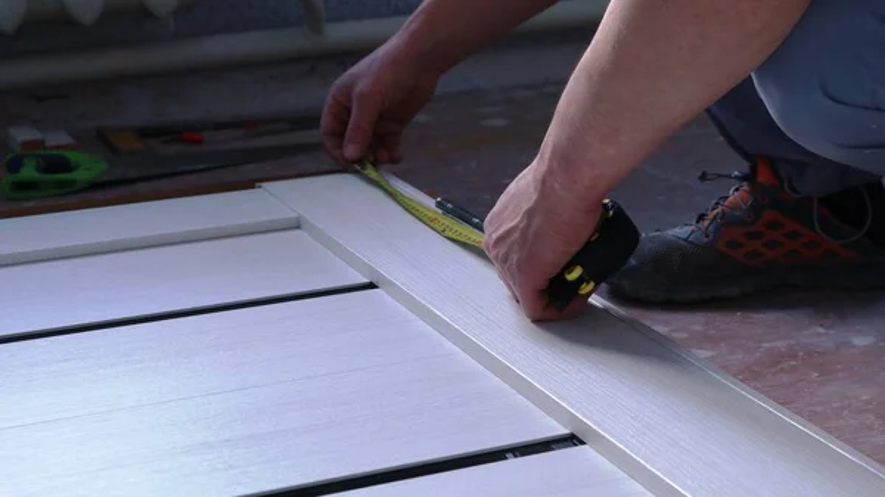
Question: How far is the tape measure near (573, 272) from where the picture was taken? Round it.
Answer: 1.6 m

